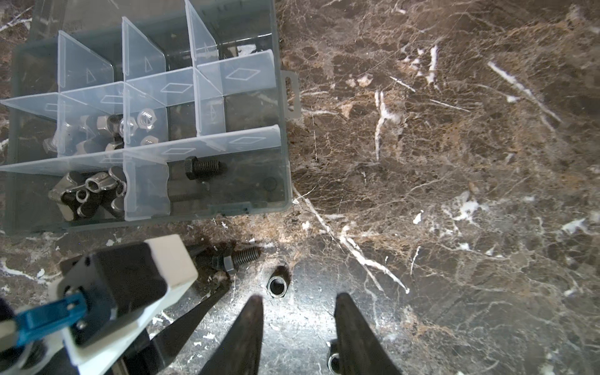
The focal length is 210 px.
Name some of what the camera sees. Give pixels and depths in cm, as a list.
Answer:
- black nut [277, 285]: 21.9 cm

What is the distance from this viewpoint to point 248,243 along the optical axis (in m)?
0.23

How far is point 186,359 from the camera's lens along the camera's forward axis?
23.1 centimetres

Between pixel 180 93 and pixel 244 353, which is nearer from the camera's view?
pixel 244 353

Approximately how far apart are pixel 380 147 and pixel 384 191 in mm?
44

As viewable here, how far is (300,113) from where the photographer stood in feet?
0.78

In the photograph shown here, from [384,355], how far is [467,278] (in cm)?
20.0

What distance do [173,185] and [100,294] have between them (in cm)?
17.0

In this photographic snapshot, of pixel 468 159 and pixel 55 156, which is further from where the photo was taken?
pixel 55 156

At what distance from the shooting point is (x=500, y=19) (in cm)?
21.9

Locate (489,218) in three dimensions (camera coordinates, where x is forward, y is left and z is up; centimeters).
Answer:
(20.5, -18.6, -3.0)

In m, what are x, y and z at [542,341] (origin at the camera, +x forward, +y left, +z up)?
(0.191, -0.222, -0.132)

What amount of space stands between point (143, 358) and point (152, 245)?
0.10 m

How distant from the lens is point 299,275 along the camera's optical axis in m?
0.22

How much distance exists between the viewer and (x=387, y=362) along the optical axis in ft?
0.20

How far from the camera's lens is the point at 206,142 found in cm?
19.6

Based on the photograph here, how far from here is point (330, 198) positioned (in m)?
0.23
